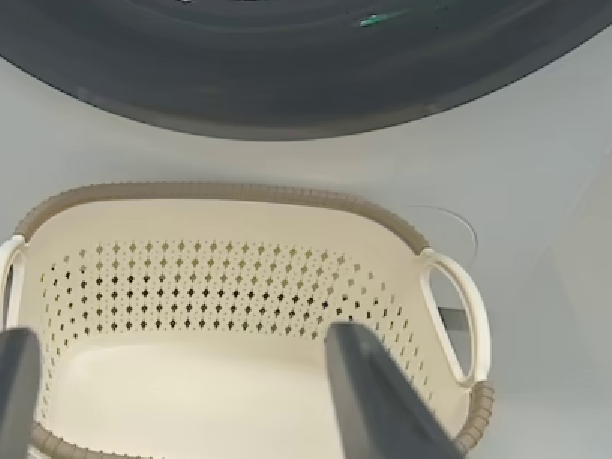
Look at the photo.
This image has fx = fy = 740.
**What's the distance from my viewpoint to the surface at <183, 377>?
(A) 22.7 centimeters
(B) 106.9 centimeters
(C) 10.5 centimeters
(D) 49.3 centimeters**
D

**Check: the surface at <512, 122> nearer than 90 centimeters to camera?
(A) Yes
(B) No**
A

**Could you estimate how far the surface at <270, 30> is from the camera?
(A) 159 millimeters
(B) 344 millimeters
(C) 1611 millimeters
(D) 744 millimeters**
B

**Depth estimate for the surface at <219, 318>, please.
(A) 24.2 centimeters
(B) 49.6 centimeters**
B

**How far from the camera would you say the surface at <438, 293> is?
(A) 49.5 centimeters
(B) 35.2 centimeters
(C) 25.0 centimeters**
A

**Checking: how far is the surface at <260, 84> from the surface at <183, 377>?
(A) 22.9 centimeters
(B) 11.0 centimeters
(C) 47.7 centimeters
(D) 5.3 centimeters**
A

